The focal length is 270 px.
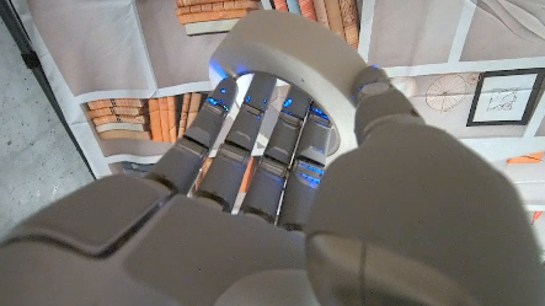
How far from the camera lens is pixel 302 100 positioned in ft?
0.474

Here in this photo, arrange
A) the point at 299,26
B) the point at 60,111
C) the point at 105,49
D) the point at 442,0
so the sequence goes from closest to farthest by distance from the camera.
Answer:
the point at 299,26, the point at 442,0, the point at 105,49, the point at 60,111

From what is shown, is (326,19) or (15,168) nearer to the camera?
(326,19)

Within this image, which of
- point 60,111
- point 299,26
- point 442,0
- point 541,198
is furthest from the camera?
point 541,198

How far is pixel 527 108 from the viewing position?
501 mm

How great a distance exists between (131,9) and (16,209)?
480 millimetres

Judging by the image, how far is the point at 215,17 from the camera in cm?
43.9

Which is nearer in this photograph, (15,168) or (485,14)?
(485,14)

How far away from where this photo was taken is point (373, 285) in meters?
0.046

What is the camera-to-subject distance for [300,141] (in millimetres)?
138

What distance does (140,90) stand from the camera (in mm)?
510

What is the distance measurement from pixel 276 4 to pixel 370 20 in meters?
0.151

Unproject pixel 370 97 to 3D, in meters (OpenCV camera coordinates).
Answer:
(0.039, -0.020, 0.109)

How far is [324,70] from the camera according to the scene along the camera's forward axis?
5.09 inches

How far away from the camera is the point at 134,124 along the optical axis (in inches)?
21.75

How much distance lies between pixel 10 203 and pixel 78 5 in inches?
16.44

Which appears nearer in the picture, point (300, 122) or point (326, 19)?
point (300, 122)

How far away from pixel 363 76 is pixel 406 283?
0.101m

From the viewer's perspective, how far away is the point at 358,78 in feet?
0.426

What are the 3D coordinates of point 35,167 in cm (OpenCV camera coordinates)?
(-55.4, 3.2, 62.4)

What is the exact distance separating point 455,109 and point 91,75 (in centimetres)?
67.2

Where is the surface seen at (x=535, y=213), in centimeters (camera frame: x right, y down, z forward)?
(58.7, 12.4, 62.5)

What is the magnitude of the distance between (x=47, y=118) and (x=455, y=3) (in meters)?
0.879
